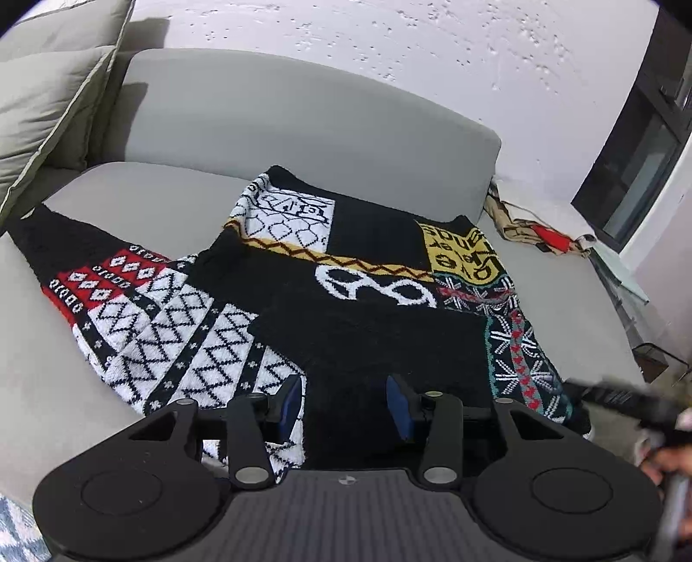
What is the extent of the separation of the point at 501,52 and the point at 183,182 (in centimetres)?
76.7

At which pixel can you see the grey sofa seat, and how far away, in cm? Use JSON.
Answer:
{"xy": [143, 195], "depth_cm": 44.6}

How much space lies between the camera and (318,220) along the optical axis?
0.494 m

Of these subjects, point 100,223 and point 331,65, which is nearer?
point 100,223

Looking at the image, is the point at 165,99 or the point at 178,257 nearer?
the point at 178,257

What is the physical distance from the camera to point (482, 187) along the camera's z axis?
2.074ft

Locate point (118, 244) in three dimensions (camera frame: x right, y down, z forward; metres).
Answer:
(-0.285, -0.073, 0.316)

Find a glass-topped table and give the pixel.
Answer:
(627, 285)

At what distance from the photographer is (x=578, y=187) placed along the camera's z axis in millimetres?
737

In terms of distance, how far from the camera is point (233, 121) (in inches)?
21.46

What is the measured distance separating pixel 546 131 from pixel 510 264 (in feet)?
1.497

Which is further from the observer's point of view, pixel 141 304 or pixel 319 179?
pixel 319 179

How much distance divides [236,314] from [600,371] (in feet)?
1.631

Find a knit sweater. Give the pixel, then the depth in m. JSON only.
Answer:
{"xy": [346, 311], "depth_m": 0.362}

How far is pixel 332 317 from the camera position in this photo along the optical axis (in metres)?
0.348

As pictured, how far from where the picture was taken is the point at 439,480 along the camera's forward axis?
0.190 feet

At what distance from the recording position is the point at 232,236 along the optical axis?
1.261 feet

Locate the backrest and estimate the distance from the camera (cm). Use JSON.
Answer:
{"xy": [303, 126], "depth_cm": 56.3}

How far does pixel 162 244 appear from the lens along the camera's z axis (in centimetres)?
37.1

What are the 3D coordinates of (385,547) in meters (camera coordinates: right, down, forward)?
(0.006, 0.039, 0.041)

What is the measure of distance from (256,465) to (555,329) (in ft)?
1.634
